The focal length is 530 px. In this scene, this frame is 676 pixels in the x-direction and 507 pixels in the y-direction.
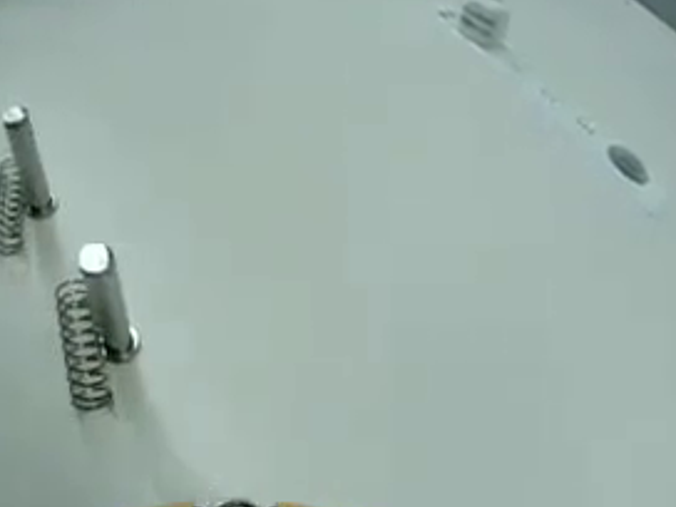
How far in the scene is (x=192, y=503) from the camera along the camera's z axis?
0.162 m

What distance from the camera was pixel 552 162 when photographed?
1.100ft

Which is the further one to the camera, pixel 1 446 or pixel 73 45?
pixel 73 45

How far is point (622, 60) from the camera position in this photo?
50.8 centimetres

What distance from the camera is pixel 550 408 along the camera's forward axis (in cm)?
21.8

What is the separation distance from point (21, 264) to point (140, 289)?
2.30 inches

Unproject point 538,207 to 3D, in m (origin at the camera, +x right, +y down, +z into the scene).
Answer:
(0.122, -0.027, 0.301)

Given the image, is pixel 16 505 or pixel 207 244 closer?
pixel 16 505

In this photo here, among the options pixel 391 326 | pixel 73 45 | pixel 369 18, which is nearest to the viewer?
pixel 391 326

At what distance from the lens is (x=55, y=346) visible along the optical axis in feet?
0.604

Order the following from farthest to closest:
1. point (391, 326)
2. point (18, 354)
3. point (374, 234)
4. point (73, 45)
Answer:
point (73, 45) → point (374, 234) → point (391, 326) → point (18, 354)

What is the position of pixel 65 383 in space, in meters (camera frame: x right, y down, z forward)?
(-0.102, 0.051, 0.176)

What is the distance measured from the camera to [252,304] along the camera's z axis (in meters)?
0.218

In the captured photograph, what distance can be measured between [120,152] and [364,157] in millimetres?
133

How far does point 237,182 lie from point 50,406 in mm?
142

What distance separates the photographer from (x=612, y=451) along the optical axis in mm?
211

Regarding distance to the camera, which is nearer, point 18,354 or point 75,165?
point 18,354

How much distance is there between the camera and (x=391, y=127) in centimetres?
31.5

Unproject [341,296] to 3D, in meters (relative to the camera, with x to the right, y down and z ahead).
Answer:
(0.002, 0.019, 0.230)

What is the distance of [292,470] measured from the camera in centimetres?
17.8

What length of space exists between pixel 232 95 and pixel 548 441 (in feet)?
0.837

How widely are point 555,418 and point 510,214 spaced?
0.120 m

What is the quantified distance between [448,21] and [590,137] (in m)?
0.168
